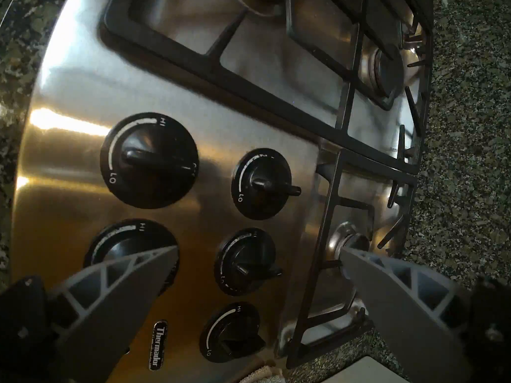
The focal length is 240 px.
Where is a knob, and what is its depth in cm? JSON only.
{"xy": [149, 158], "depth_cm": 14.4}
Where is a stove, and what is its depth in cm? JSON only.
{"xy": [228, 107], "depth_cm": 19.9}
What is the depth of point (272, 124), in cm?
22.8
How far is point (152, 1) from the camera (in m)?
0.168
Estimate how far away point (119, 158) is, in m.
0.150
